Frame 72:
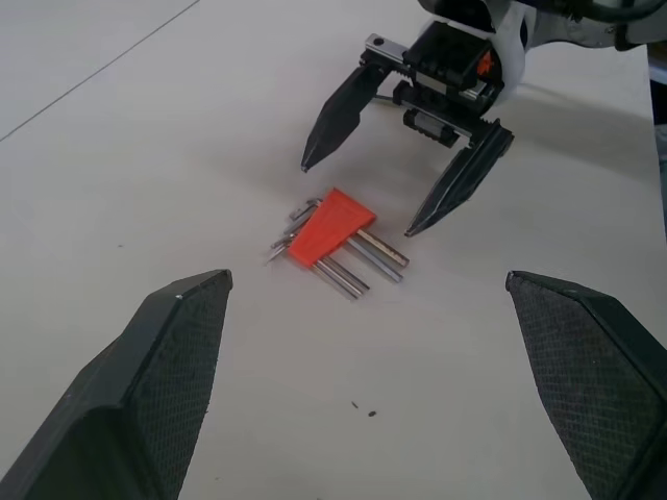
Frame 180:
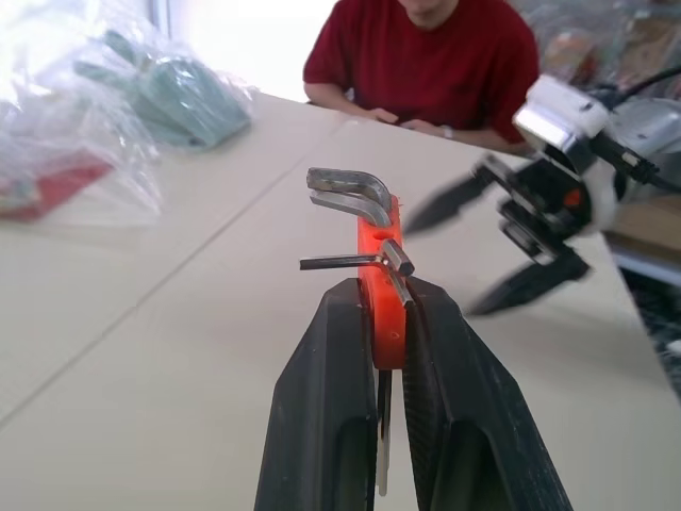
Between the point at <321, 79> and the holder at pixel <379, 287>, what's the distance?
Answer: 1.026m
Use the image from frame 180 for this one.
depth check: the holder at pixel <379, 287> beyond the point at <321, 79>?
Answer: Nope
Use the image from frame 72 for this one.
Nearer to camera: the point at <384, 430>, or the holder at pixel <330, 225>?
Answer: The point at <384, 430>
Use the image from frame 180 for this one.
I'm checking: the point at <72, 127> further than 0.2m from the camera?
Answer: Yep
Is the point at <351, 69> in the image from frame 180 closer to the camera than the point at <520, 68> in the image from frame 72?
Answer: Nope
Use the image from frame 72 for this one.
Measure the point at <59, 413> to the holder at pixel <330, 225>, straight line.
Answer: 0.177m
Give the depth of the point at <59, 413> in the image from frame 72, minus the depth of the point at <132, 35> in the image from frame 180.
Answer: -0.490m
